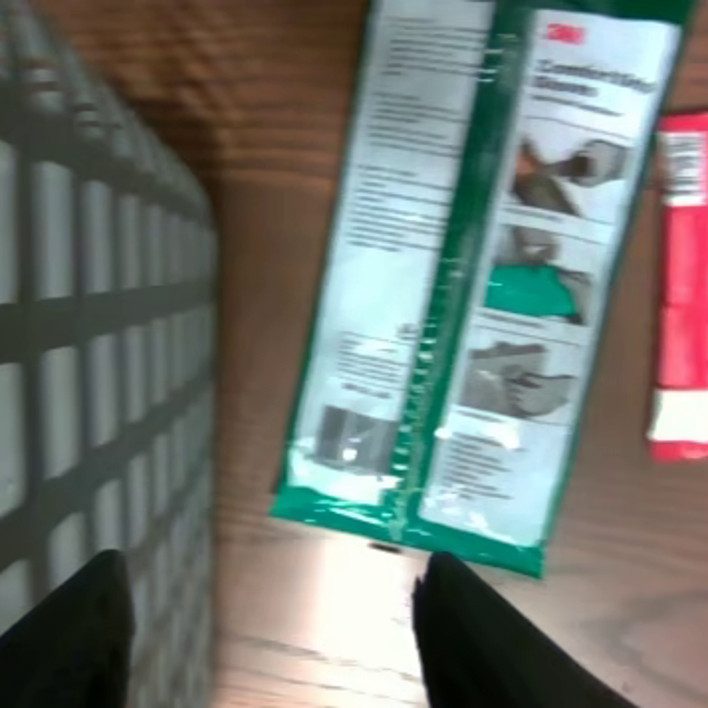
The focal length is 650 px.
- From this vantage point, how far off is the red packet at (701, 137) (centimeters)?
- about 28.0 centimeters
- The red packet at (701, 137) is the target. How far do I shift sideways and vertically to align (centimeters)?
- 19.1 centimeters to the right, 3.6 centimeters up
